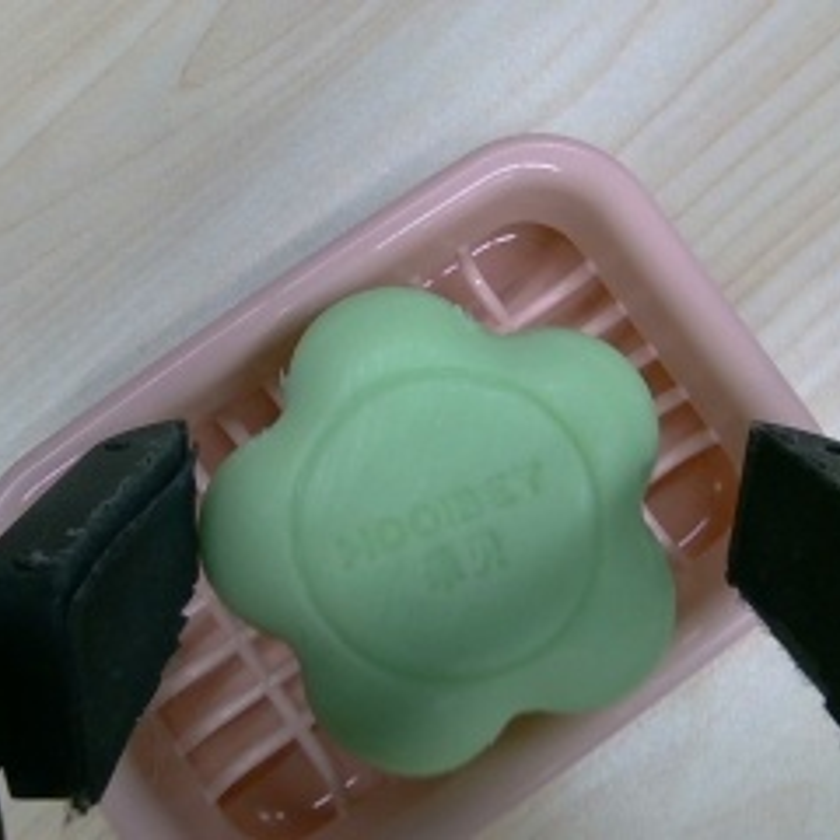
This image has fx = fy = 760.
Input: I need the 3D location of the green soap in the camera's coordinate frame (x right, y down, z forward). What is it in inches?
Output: (0.2, 0.6, 3.7)
